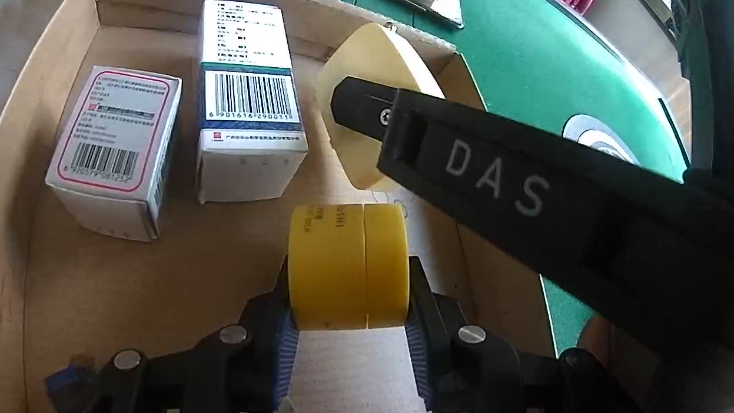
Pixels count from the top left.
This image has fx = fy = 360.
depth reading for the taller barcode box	11.3 cm
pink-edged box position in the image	x=118, y=155
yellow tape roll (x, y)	x=350, y=267
